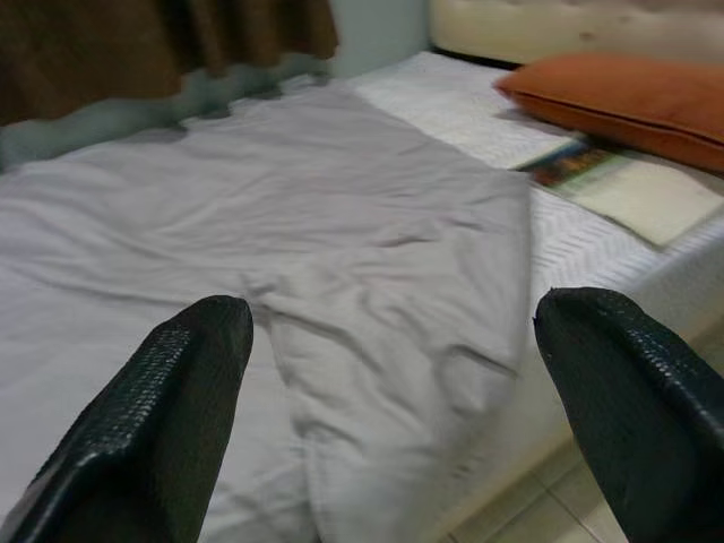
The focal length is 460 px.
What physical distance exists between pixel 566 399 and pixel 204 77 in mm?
1175

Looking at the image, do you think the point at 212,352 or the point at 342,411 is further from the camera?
the point at 342,411

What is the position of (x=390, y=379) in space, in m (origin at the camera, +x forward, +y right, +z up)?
(0.418, 0.024, -0.098)

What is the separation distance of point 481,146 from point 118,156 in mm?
745

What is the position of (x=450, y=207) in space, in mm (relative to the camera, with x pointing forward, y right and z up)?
(634, 119, 89)

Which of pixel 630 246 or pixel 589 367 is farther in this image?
pixel 630 246

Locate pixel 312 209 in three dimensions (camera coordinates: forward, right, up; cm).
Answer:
(75.4, -8.5, 10.2)

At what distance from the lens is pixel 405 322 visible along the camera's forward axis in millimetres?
458

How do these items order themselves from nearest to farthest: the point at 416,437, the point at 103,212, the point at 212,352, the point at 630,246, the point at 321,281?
the point at 212,352, the point at 416,437, the point at 321,281, the point at 630,246, the point at 103,212

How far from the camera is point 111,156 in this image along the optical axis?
95.8 cm

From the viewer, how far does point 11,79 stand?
884 millimetres

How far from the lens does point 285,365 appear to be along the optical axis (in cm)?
46.0

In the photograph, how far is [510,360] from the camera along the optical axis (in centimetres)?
45.1

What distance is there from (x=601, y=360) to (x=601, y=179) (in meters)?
0.74

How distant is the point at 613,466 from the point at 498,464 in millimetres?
553

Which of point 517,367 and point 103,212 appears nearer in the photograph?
point 517,367

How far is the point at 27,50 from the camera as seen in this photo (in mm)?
862

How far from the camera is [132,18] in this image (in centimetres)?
84.0

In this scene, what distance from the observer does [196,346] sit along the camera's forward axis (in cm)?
7.3

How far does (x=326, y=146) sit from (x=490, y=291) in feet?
1.74

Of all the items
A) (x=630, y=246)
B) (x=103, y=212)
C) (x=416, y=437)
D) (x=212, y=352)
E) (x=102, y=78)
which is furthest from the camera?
(x=102, y=78)

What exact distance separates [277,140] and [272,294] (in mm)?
532

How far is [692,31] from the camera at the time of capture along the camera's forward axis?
81.9 cm
